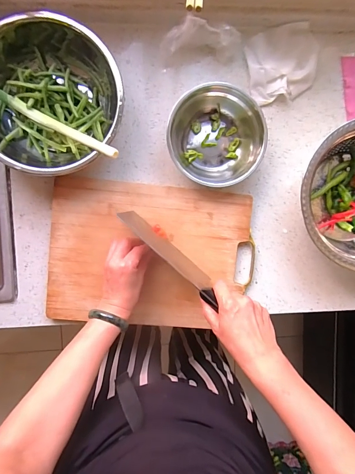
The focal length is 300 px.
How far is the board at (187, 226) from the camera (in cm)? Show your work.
Opposite edges: (48, 252), (255, 252)
Physical size ≈ 37.7 cm
Apparent size = 255 − 48 = 207 px
Depth = focal length × physical size ÷ apparent size = 300 × 37.7 ÷ 207 = 54.6 cm
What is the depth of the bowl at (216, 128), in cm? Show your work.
Opposite edges: (216, 82), (216, 188)
Physical size ≈ 18.4 cm
Apparent size = 188 − 82 = 106 px
Depth = focal length × physical size ÷ apparent size = 300 × 18.4 ÷ 106 = 52.1 cm
